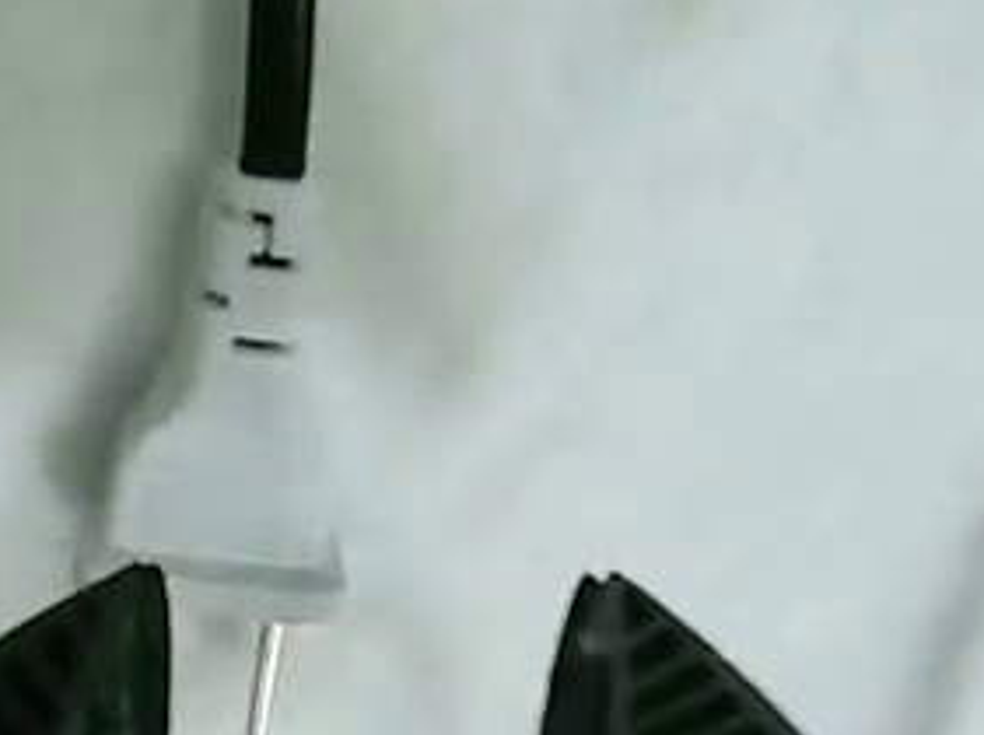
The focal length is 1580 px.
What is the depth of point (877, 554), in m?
0.144
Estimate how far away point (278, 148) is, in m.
0.129
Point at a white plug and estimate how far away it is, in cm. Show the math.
Location: (225, 491)
Edge pixels: (120, 467), (323, 449)
Size in pixels = sqrt((323 - 120)^2 + (467 - 449)^2) = 204 px
True size ≈ 1.8 cm
Depth = focal length * true size / size in pixels = 1580 * 1.8 / 204 = 13.9 cm
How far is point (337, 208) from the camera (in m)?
0.132
